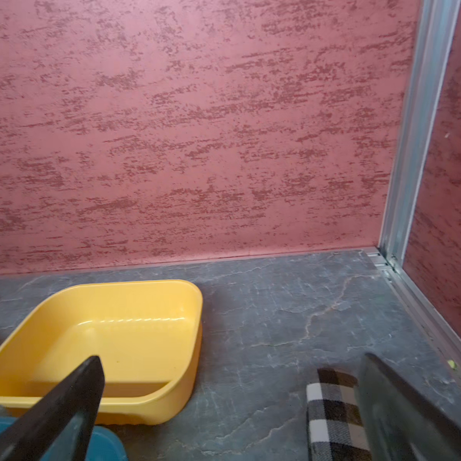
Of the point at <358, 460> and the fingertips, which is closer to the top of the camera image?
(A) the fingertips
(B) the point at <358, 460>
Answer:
(A) the fingertips
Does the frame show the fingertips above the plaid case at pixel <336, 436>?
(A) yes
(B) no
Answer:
(A) yes
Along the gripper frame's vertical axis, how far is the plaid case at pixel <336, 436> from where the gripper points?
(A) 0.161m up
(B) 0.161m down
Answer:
(B) 0.161m down
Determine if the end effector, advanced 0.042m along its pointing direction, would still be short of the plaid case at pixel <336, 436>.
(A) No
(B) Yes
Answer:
(B) Yes
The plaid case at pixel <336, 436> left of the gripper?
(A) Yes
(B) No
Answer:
(B) No
